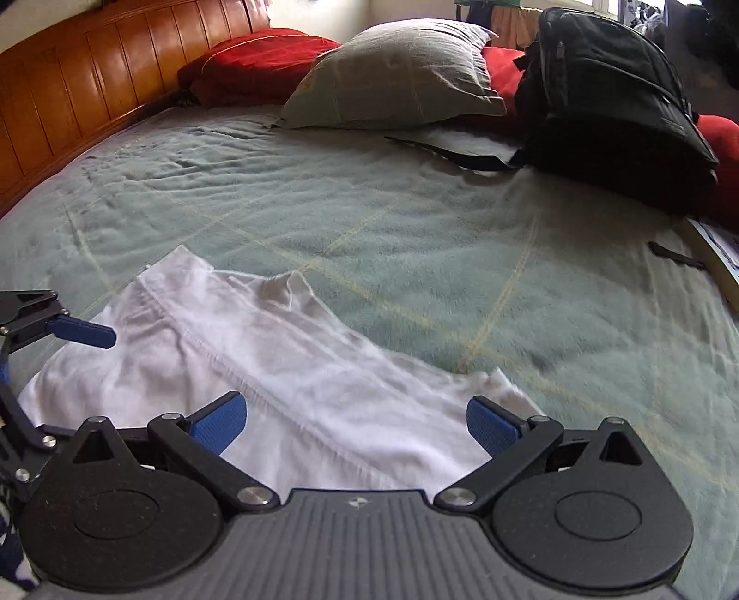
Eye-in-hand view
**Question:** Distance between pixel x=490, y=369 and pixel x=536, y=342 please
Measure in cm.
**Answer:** 4.9 centimeters

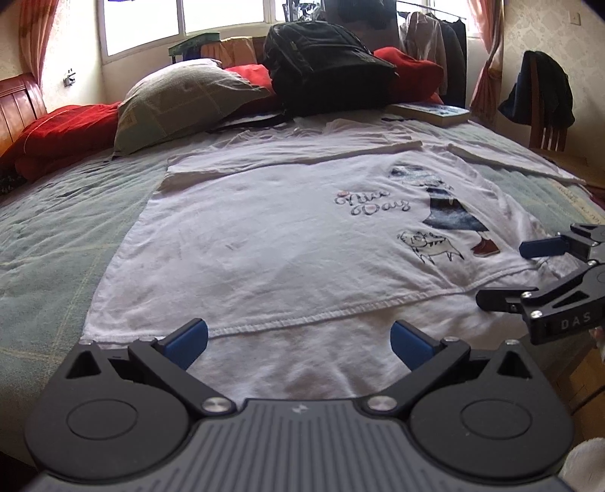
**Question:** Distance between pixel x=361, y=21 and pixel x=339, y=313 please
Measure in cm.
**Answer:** 202.7 centimeters

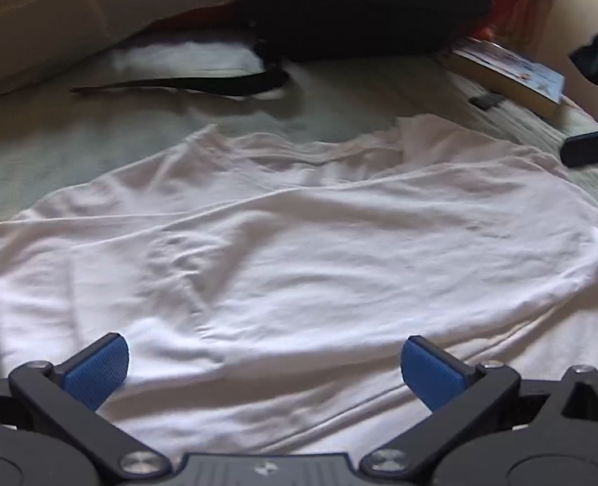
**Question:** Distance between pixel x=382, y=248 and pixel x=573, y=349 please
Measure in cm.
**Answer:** 12.9 centimeters

